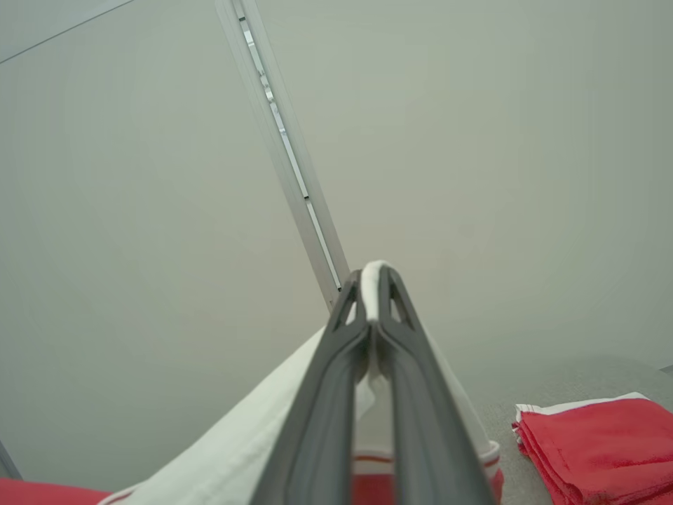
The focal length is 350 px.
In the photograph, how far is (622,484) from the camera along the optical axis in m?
0.242

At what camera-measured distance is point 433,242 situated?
77.2cm

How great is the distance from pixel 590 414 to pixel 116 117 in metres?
0.992

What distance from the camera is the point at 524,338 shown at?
0.784 meters

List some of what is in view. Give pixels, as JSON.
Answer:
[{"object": "lifted sleeve", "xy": [286, 398]}]

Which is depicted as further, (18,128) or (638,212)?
(18,128)

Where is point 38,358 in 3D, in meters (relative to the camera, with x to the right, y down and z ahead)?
(-0.746, 0.267, 0.885)

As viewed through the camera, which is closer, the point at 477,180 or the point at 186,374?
the point at 477,180

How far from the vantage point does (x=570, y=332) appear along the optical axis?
0.772 metres

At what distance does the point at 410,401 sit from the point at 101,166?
943 mm

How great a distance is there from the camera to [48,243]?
83.7 centimetres

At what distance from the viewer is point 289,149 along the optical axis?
76.5 centimetres

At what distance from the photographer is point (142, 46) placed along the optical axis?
0.753 m

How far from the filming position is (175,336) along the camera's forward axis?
84.6 cm

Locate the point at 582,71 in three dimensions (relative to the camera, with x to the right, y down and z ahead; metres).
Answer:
(0.528, -0.390, 0.690)

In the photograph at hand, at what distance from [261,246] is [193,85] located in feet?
1.239

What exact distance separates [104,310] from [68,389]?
0.245 meters
